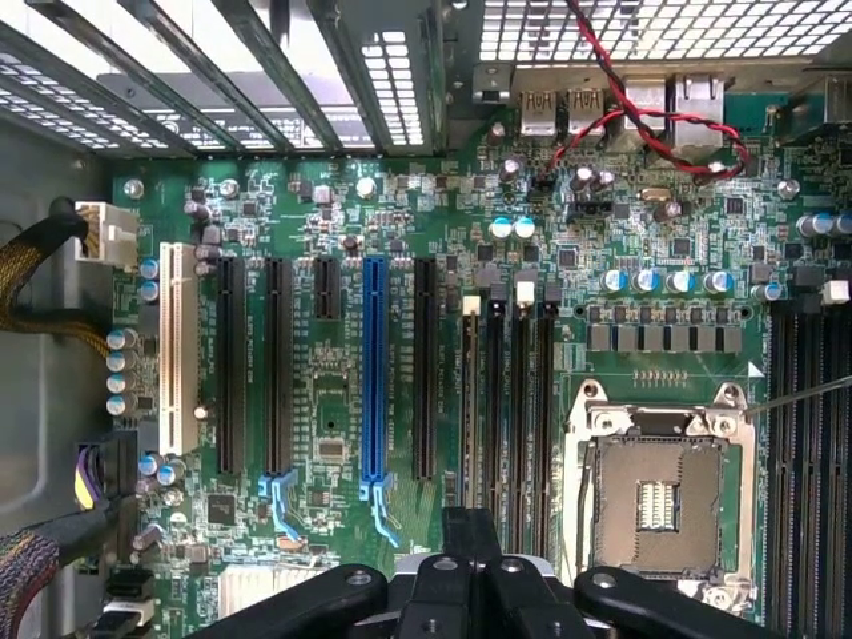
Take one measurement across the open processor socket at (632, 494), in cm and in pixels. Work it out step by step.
Actual size ~ 7.7 cm
Endpoints: (562, 492), (752, 498)
Size in pixels = sqrt((752 - 562)**2 + (498 - 492)**2) = 190 px
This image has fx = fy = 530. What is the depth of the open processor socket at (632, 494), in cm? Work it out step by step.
Distance from the camera = focal length * actual size / size in pixels = 530 * 7.7 / 190 = 21.5 cm
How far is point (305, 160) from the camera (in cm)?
22.0
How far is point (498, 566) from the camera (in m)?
0.100
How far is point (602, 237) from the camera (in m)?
0.214
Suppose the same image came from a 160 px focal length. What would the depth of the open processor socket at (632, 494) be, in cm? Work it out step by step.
Distance from the camera = focal length * actual size / size in pixels = 160 * 7.7 / 190 = 6.5 cm
